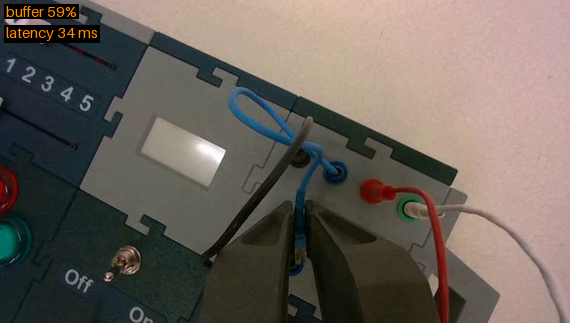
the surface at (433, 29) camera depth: 25.3 cm
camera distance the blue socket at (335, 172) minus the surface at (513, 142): -7.9 cm
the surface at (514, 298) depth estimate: 23.7 cm
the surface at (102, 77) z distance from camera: 18.2 cm
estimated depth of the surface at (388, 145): 16.6 cm
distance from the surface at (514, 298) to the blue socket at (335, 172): 21.0 cm
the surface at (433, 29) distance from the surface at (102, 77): 26.7 cm
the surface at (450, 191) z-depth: 16.1 cm
